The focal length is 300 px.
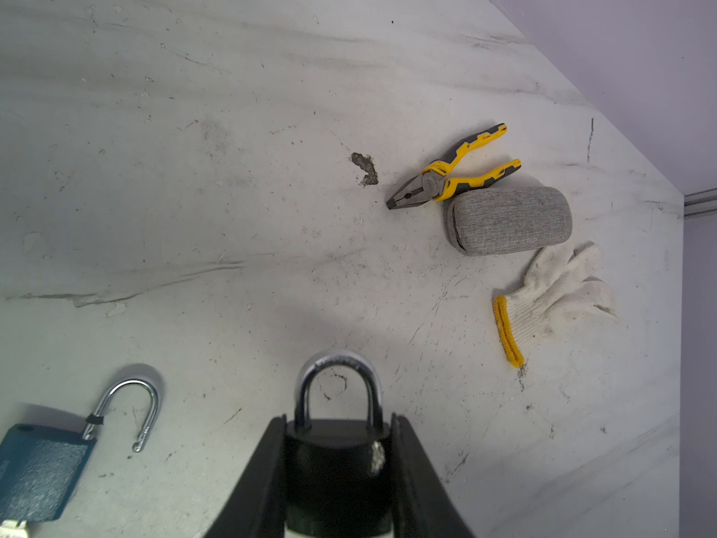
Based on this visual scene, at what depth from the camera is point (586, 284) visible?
38.3cm

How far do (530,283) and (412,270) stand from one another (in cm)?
14.5

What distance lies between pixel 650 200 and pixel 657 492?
38.9cm

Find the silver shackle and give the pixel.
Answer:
[340,373]

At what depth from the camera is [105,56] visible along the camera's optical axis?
182mm

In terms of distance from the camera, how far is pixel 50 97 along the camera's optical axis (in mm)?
167

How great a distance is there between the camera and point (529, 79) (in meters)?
0.389

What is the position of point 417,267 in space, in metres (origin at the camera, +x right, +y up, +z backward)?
(0.053, 0.001, -0.279)

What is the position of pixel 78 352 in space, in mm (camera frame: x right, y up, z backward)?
(-160, -44, -163)

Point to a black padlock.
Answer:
(338, 465)

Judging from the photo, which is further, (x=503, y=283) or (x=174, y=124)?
(x=503, y=283)

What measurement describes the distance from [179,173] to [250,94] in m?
0.079

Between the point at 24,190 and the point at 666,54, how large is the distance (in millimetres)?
654

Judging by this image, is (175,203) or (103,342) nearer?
(103,342)

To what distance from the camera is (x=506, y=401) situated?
0.313m

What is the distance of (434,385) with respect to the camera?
0.274 metres

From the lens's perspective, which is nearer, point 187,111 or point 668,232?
point 187,111

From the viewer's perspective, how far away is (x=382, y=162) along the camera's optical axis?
0.273 m

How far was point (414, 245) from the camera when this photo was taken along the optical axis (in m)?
0.280

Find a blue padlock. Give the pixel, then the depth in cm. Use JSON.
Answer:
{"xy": [28, 476], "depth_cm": 14.0}
